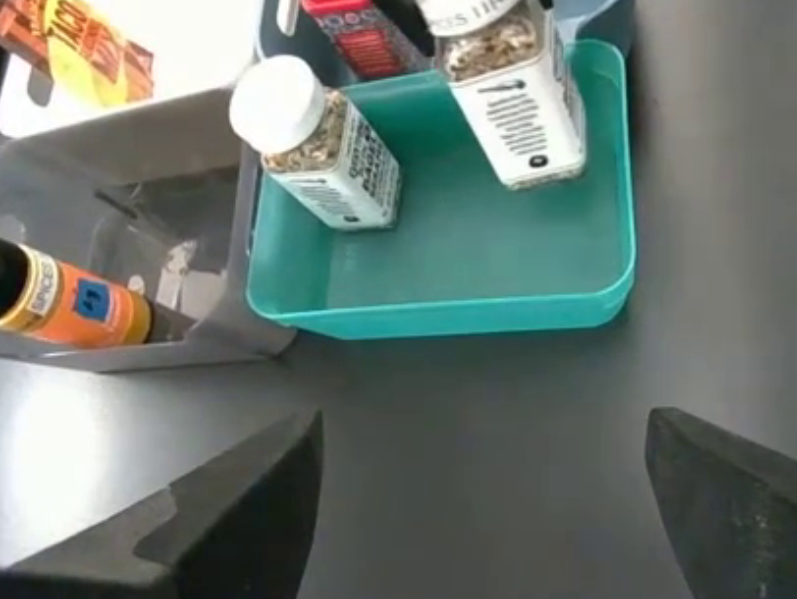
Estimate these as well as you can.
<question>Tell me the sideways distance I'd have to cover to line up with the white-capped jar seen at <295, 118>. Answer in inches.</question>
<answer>2.8 in to the left</answer>
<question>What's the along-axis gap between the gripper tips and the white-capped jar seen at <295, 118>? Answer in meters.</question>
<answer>0.201 m</answer>
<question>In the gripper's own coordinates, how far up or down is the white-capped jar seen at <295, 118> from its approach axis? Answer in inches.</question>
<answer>1.7 in up</answer>
